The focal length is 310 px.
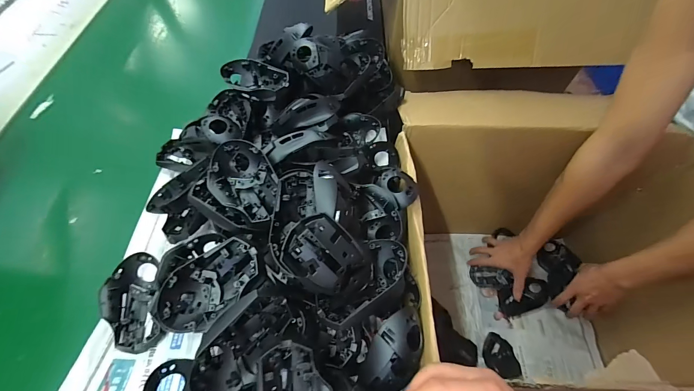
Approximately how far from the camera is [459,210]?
80.3 centimetres

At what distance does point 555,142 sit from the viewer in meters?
0.541

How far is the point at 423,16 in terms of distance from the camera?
0.587m

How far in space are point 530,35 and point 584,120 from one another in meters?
0.200

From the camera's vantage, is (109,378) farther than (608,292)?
No

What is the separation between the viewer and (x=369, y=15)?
0.788 meters

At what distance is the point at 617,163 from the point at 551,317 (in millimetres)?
421

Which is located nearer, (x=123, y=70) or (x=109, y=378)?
(x=109, y=378)

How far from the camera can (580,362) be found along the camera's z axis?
68.0 cm

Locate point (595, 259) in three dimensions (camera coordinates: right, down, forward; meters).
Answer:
(0.609, 0.157, 0.754)

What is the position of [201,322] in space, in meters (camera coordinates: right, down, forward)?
(-0.151, 0.132, 0.321)

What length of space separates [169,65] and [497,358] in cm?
138.6

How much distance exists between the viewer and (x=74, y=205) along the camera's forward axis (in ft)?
1.679

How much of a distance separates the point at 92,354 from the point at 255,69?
1.521 feet

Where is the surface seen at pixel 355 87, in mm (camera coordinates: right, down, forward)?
(16, -202, 575)

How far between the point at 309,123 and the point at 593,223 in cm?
72.8

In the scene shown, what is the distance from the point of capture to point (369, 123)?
0.536 m

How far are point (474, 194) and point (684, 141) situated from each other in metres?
0.352

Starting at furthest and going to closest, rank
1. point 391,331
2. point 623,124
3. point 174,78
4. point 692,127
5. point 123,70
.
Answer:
1. point 174,78
2. point 123,70
3. point 692,127
4. point 623,124
5. point 391,331

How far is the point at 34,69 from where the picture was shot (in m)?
0.662

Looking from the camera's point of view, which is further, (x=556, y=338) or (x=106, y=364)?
(x=556, y=338)

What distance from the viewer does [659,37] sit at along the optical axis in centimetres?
39.6

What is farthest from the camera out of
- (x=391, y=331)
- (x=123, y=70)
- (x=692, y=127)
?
(x=123, y=70)
